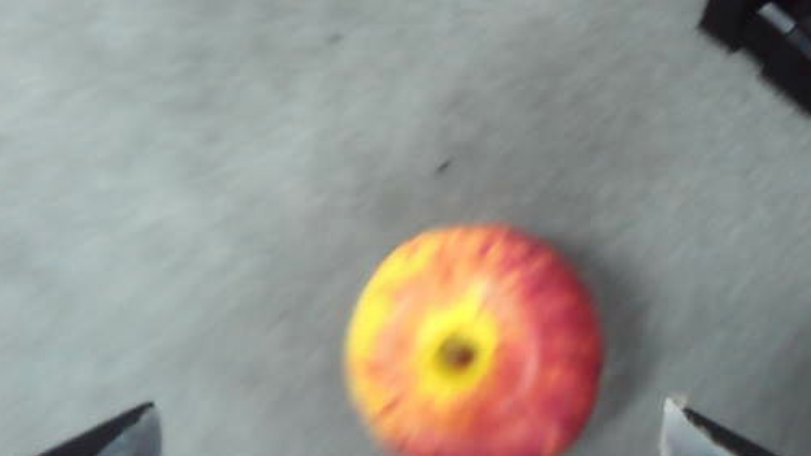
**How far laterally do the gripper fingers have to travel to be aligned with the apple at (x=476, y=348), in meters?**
0.014m to the right to line up with the apple at (x=476, y=348).

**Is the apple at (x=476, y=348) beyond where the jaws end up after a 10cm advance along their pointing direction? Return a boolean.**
false

